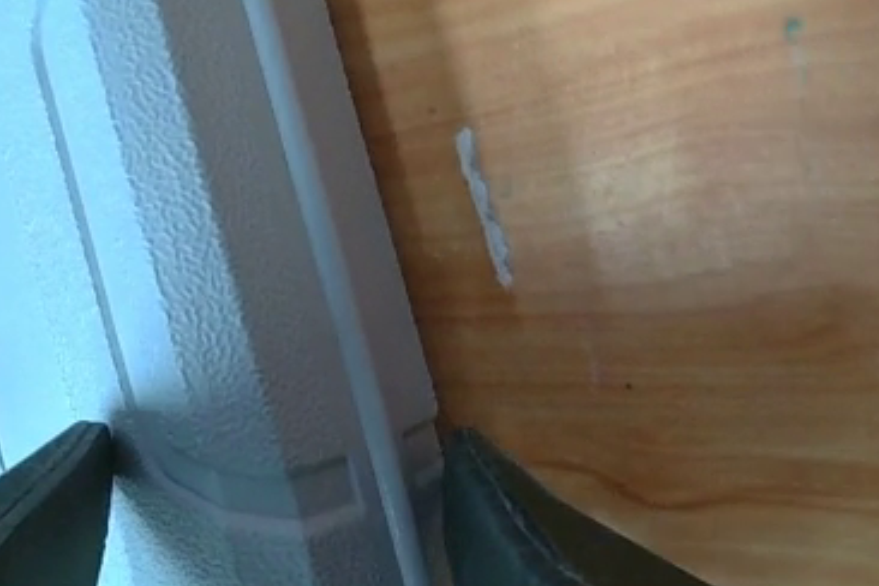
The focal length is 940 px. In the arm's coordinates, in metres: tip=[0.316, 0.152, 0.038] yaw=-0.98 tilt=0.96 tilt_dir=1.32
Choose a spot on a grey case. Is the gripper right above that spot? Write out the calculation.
Grey case: pixel (99, 135)
Going straight down, the gripper lands at: (279, 450)
Offset right in the image ≈ -0.017 m
Offset up in the image ≈ 0.049 m
Image right, in the arm's axes = (cos(yaw), sin(yaw)) = (cos(-0.98), sin(-0.98)) = (0.557, -0.830)
Image up, in the arm's axes = (-sin(yaw), cos(yaw)) = (0.830, 0.557)
Move = offset right · image right + offset up · image up = -0.017 · (0.557, -0.830) + 0.049 · (0.830, 0.557) = (0.031, 0.041) m
Target = tip + move = (0.316, 0.152) + (0.031, 0.041) = (0.347, 0.193) m
Length of the move = √(0.031² + 0.041²) = 0.051 m
Lined up (within 0.02 m)? 0.051 ≥ 0.02, so no
